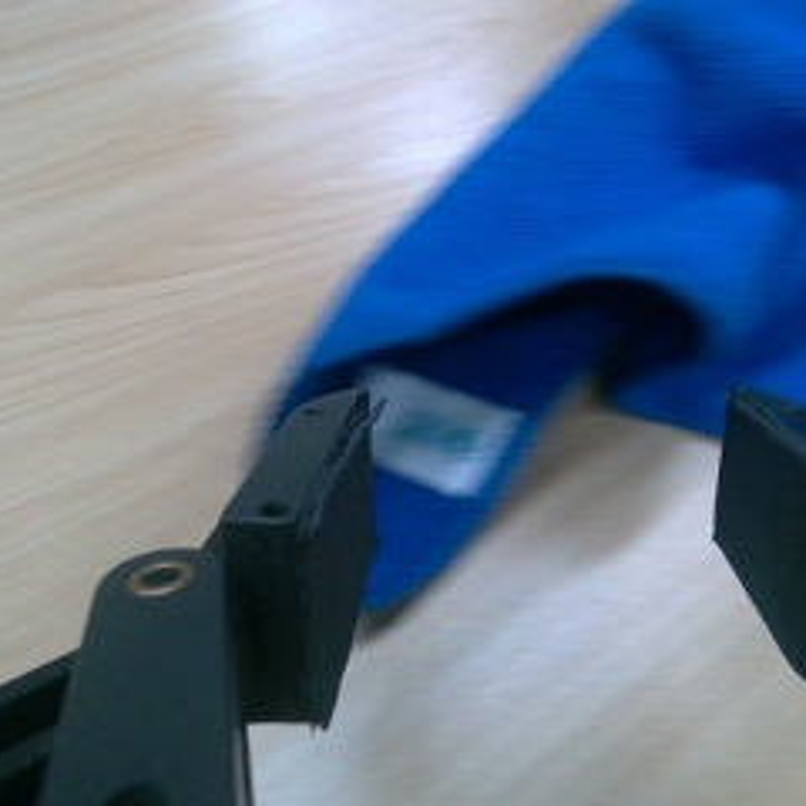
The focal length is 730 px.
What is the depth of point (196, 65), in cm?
26.4
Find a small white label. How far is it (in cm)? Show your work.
Position in the image: (441, 431)
Opposite edges: (413, 479), (446, 387)
Apparent span = √((446 - 413)² + (479 - 387)²) = 98 px
Real span ≈ 2.2 cm
Depth = focal length · real span / apparent span = 730 · 2.2 / 98 = 16.4 cm
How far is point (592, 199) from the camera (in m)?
0.173
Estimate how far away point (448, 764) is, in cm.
13.1
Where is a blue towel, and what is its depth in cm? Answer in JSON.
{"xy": [743, 213], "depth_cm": 16.7}
